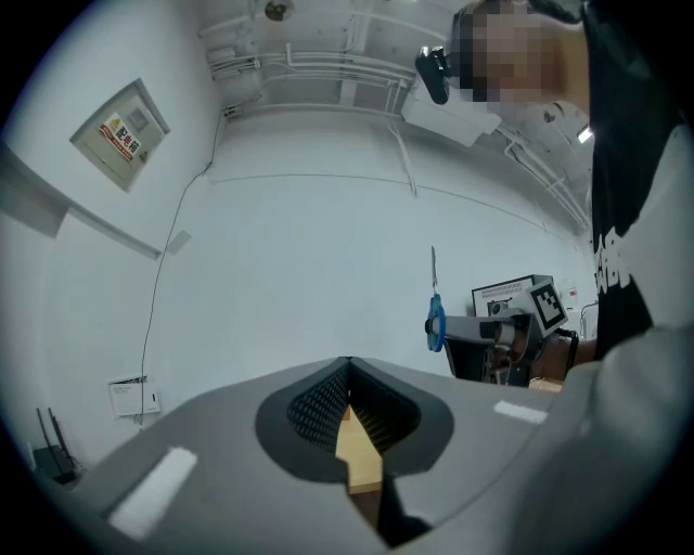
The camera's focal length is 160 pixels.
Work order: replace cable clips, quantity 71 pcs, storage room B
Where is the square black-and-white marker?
On the device at the right, near the person

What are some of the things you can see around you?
Scissors, a person, a wall panel, pipes, a cable

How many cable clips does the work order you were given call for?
71 pcs

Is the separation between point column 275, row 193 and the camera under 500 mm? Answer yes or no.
no

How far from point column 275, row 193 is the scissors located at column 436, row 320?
1218 mm

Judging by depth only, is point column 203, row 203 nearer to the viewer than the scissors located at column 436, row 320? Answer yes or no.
no

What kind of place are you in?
You are in an indoor room with white walls and exposed pipes along the ceiling.

